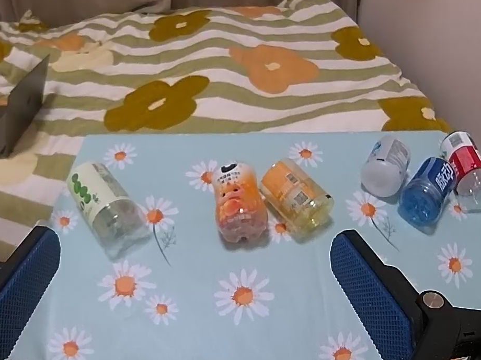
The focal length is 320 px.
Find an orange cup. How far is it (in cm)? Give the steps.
Pixel: (239, 205)
Opposite edges: (215, 205), (264, 200)
Size in pixels = √((264 - 215)² + (205 - 200)²) = 49 px
True size ≈ 5.5 cm
Distance from the camera = focal length × true size / size in pixels = 320 × 5.5 / 49 = 35.9 cm
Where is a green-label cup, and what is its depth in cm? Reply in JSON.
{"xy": [108, 208], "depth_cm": 34.9}
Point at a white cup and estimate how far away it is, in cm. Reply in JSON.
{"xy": [385, 166], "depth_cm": 36.9}
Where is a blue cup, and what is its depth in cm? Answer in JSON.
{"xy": [427, 192], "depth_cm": 32.6}
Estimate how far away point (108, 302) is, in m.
0.32
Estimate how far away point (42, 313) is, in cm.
30.2
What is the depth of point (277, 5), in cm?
160.0
